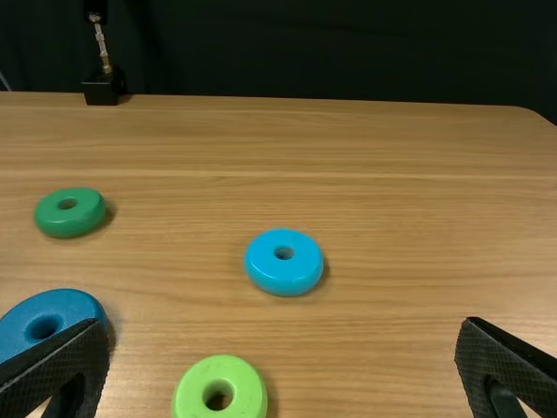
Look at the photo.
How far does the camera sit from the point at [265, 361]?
23.8 centimetres.
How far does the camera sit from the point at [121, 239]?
32.1 centimetres.
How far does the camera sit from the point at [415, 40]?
61.3 centimetres.
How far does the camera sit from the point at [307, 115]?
55.0 centimetres.
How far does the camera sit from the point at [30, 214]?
34.3 centimetres.
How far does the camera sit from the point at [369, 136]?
50.9 centimetres.
